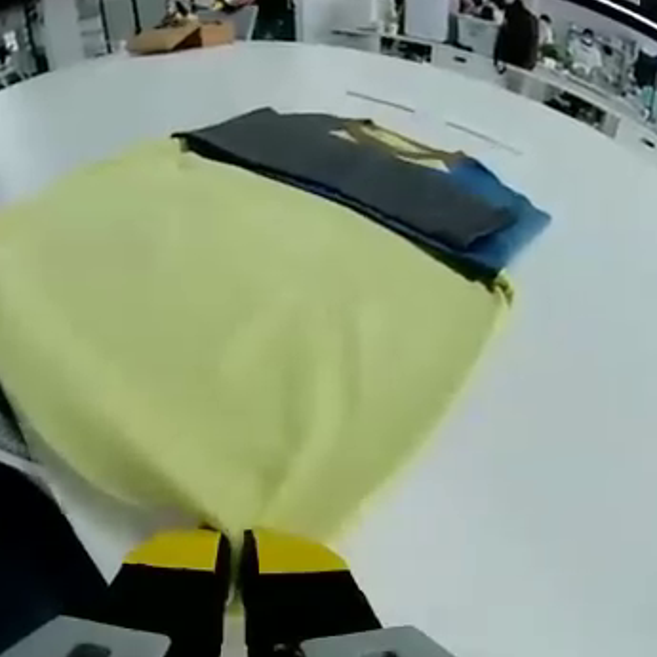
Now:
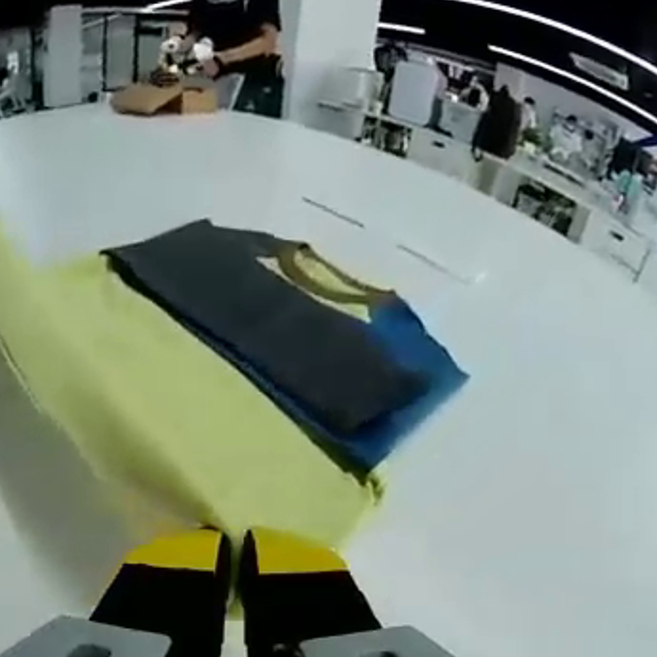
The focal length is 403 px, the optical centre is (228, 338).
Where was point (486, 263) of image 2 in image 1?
[535, 141]
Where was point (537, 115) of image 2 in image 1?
[554, 31]
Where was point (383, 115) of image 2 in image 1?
[400, 35]
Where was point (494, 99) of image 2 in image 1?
[509, 12]
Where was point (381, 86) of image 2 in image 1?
[394, 8]
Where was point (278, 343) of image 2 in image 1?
[372, 185]
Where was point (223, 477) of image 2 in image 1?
[361, 283]
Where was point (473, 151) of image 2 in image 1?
[495, 64]
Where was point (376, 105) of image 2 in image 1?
[391, 26]
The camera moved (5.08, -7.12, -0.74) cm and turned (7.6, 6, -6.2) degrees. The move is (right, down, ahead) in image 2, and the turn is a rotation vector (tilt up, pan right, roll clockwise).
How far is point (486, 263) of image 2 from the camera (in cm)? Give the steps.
Same point in image 1: (535, 141)
Lens distortion: too large to triangulate
Depth by eye ≈ 48.6 cm
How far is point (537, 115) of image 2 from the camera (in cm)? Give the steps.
Same point in image 1: (554, 31)
Lens distortion: too large to triangulate
Depth by eye ≈ 357.4 cm
